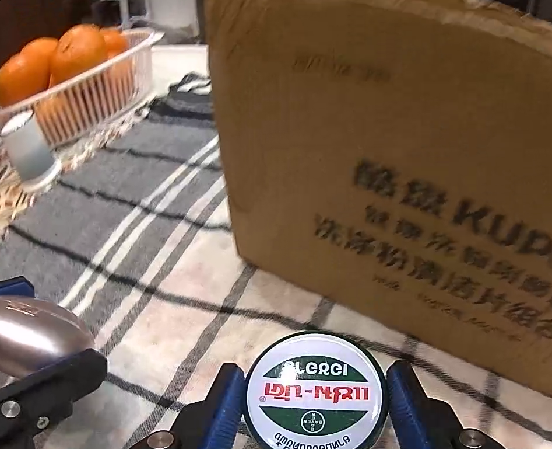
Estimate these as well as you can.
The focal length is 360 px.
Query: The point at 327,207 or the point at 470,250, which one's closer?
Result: the point at 470,250
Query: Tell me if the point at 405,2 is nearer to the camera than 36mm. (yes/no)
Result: no
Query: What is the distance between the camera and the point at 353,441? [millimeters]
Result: 92mm
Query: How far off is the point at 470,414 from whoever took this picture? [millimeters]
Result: 137mm
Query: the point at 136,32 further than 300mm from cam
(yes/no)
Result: yes
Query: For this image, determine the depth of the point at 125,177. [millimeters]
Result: 297mm
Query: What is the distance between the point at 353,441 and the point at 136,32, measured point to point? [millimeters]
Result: 581mm
